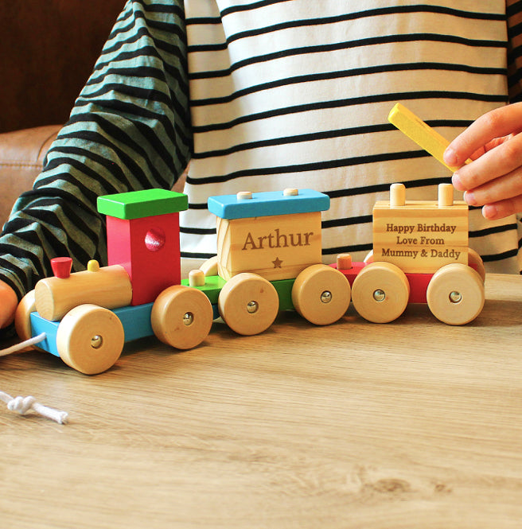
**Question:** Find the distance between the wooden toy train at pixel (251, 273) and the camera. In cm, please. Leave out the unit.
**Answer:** 73.3

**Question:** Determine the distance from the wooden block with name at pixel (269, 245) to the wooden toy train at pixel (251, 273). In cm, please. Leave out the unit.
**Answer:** 2.5

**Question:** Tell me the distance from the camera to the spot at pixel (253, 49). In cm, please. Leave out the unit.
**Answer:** 96.9

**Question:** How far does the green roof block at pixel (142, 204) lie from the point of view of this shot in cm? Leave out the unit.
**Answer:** 67.6

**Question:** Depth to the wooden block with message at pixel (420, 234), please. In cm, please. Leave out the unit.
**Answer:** 74.5

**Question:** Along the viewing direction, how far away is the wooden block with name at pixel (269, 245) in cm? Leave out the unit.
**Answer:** 73.7

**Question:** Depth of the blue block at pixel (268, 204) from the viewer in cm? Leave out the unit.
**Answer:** 73.0

